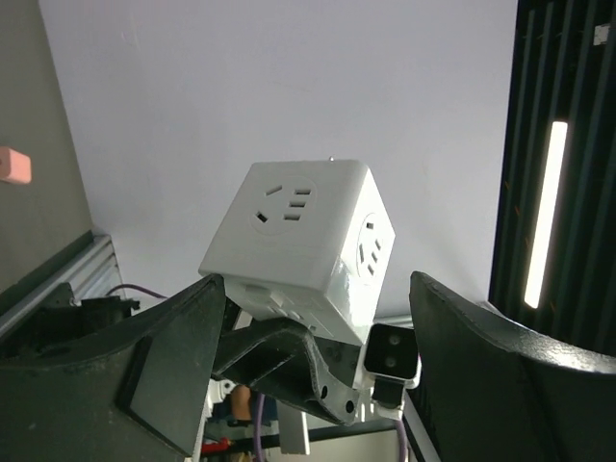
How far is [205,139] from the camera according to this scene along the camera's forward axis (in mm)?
791

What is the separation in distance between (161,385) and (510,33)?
95.1 cm

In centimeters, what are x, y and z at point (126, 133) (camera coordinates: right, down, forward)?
(-38.3, -20.2, 76.6)

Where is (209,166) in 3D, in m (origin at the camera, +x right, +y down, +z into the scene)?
(-0.224, -0.142, 0.811)

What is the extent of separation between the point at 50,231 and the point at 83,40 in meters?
0.368

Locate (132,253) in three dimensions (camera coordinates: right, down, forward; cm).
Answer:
(-41.6, 5.1, 86.1)

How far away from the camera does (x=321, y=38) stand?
2.464 feet

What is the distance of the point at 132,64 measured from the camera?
726 mm

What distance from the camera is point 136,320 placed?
0.095 meters

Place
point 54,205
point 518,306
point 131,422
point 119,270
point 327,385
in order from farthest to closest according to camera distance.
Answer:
1. point 518,306
2. point 119,270
3. point 54,205
4. point 327,385
5. point 131,422

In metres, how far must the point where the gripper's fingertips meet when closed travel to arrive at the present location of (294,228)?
0.022

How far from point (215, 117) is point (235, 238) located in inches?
27.02

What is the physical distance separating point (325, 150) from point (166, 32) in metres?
0.388

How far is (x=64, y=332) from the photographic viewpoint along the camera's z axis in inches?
21.18

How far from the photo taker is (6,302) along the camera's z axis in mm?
508

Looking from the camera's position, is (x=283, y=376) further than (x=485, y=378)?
Yes

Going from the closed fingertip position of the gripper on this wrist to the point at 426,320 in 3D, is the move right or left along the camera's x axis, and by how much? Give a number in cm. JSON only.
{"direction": "right", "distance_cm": 3.6}

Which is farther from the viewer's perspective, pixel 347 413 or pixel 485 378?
pixel 347 413

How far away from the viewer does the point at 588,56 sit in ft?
5.876

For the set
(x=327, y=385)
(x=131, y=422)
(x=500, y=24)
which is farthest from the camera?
(x=500, y=24)

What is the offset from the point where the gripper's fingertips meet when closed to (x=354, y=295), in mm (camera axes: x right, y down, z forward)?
(16, 7, 5)

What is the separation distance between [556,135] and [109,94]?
217.6 centimetres

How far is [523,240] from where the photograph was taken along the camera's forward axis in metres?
2.599

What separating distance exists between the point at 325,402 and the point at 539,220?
2478 millimetres

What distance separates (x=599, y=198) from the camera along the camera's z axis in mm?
1971

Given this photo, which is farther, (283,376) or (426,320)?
(283,376)

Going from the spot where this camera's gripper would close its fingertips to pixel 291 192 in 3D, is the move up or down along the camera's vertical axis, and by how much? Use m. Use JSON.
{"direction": "up", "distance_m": 0.036}
